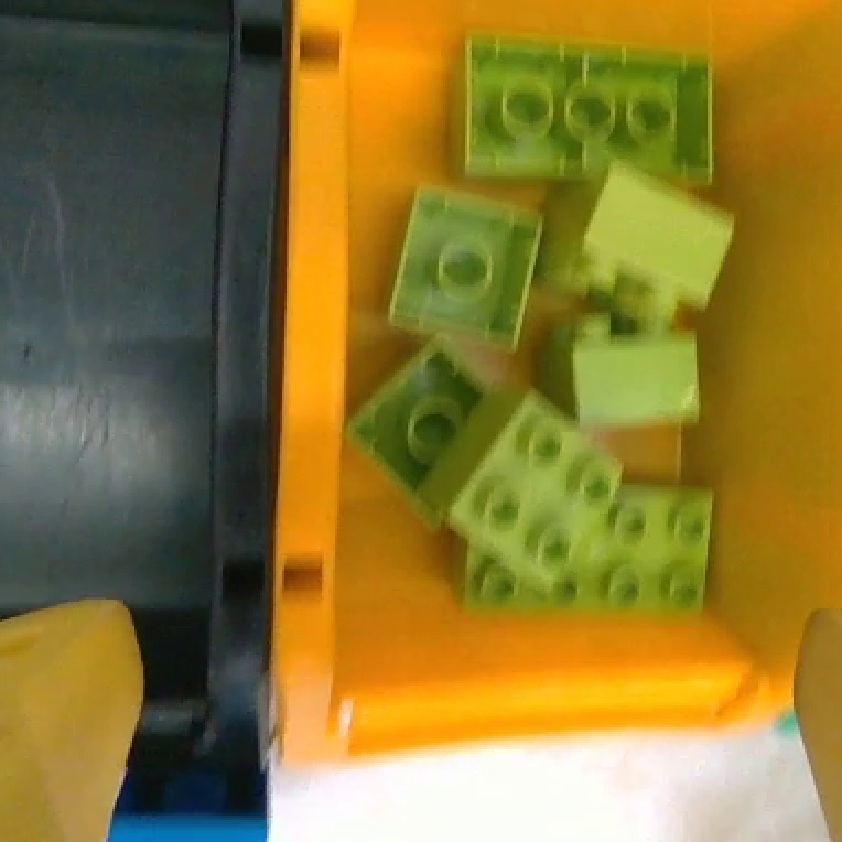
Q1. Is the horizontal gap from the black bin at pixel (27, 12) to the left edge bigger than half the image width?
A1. no

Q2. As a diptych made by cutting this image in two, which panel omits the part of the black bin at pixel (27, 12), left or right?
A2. right

